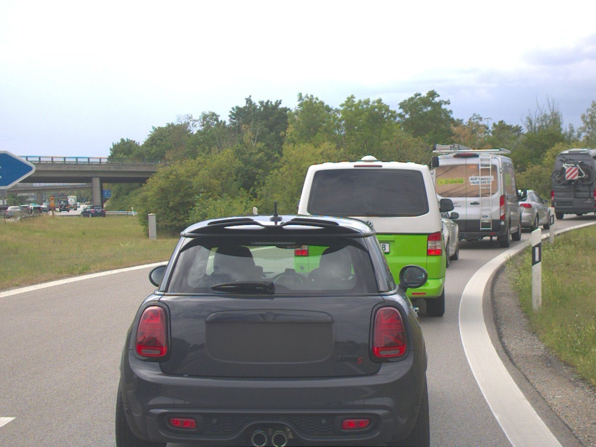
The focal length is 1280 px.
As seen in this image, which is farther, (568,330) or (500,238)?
(500,238)

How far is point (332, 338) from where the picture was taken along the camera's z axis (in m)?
6.72

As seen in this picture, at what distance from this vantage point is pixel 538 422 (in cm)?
900

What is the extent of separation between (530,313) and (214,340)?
10.6 m

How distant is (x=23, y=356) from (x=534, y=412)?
17.4 feet

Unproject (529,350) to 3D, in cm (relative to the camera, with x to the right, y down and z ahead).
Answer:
(242, 132, 1334)

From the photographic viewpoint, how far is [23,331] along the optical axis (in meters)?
14.5

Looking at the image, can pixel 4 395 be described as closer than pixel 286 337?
No

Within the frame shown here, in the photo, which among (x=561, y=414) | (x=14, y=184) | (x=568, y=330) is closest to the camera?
(x=561, y=414)

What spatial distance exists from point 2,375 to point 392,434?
535 cm

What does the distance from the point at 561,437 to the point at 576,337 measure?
13.6 ft

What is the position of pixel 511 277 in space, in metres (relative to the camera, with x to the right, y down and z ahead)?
(3.96, 0.99, 23.63)

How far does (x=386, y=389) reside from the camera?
672 centimetres

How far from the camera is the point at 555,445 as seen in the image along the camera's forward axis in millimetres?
7964

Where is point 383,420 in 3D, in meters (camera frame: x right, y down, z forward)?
(0.44, 1.02, 6.62)

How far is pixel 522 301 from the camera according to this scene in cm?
1880

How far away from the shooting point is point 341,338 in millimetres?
6733

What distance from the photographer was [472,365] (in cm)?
1171

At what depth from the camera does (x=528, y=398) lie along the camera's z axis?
9.69 metres

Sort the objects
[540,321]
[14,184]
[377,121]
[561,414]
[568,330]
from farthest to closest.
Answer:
[377,121] > [14,184] > [540,321] > [568,330] > [561,414]

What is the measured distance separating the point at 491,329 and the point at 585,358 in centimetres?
292

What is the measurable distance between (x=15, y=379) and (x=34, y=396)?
95cm

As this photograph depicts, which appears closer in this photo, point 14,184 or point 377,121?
point 14,184
